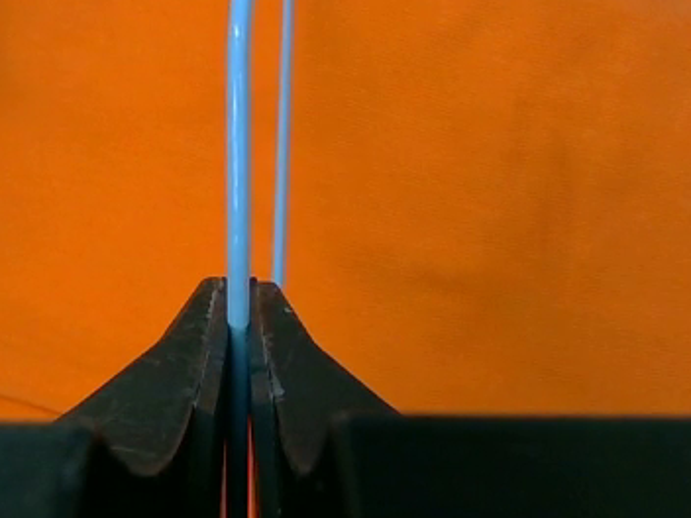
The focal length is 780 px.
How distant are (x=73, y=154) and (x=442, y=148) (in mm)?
158

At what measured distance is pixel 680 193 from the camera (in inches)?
12.09

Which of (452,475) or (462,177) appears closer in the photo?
(452,475)

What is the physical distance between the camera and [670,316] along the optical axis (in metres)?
0.301

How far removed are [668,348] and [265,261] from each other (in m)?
0.151

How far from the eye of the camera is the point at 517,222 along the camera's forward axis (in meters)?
0.307

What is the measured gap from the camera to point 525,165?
0.308 metres

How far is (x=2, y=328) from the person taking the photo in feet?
0.995

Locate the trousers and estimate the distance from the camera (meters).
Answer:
[558,175], 0.307 meters

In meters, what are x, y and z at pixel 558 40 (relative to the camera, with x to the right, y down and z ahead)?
(0.085, -0.089, 0.319)

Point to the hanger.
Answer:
(244, 18)

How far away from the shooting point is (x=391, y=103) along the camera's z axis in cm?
32.0

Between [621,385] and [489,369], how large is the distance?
1.81 inches

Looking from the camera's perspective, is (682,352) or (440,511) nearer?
(440,511)

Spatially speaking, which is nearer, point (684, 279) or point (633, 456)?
point (633, 456)

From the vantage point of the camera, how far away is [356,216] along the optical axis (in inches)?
12.32

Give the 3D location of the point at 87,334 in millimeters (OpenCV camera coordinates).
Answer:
(-103, 31, 303)

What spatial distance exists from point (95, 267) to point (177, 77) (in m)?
0.092

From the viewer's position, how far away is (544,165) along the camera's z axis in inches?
12.12
